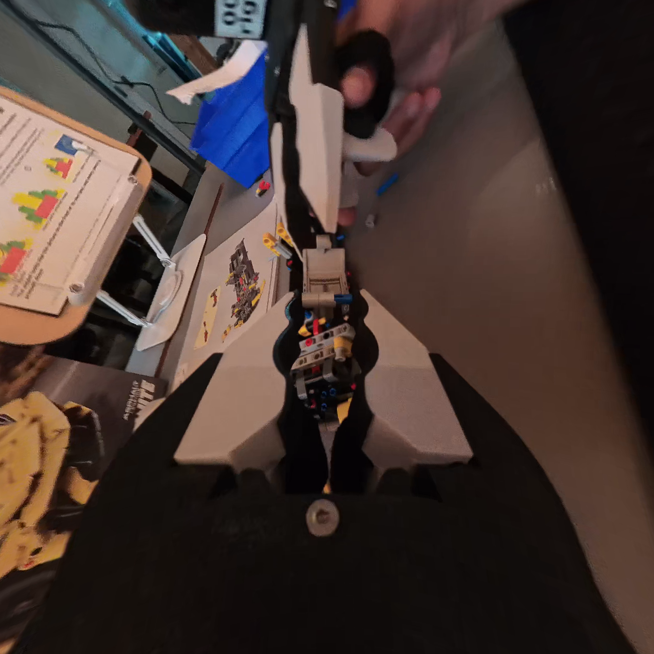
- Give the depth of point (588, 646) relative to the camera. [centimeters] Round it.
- 4 centimeters
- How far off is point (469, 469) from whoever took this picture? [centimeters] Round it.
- 6 centimeters
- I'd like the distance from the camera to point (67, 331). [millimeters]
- 345 millimeters
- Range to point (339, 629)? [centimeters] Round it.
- 4 centimeters
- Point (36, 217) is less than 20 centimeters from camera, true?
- no
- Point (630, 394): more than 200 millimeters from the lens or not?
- no
